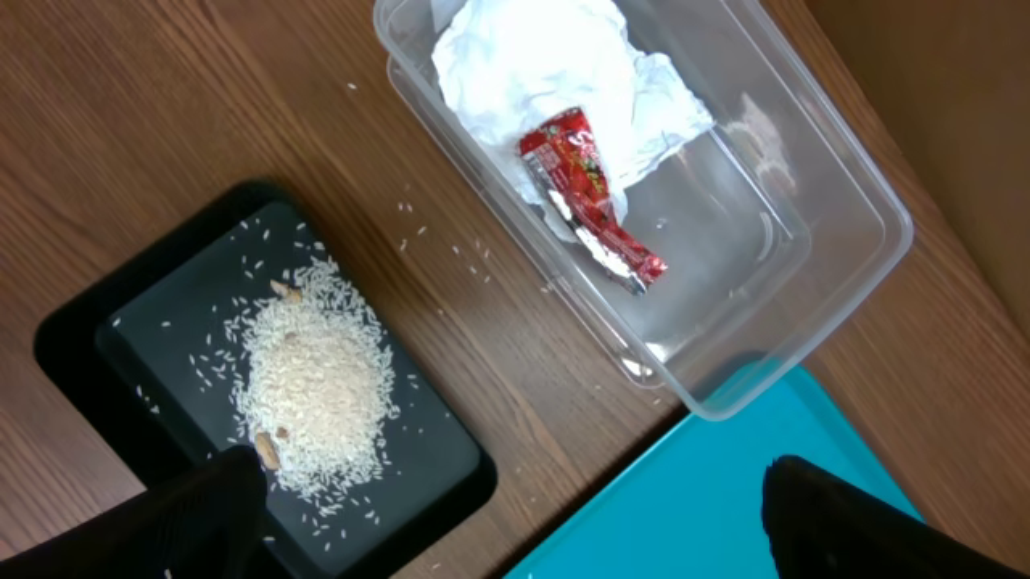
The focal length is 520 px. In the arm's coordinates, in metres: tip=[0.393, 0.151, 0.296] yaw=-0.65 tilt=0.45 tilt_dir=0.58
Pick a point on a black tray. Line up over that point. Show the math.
Black tray: at (119, 369)
Spot straight below the gripper: (453, 324)
Gap right in the image ≈ -0.232 m
Gap up in the image ≈ -0.030 m
Image right, in the arm's axes = (cos(yaw), sin(yaw)) = (cos(-0.65), sin(-0.65)) = (0.796, -0.605)
Image up, in the arm's axes = (-sin(yaw), cos(yaw)) = (0.605, 0.796)
Move = gap right × image right + gap up × image up = -0.232 × (0.796, -0.605) + (-0.030) × (0.605, 0.796) = (-0.203, 0.116) m
Target = tip + move = (0.393, 0.151) + (-0.203, 0.116) = (0.190, 0.267) m
Distance to move = √((-0.203)² + 0.116²) = 0.234 m
Already lined up (within 0.02 m)? 0.234 ≥ 0.02, so no
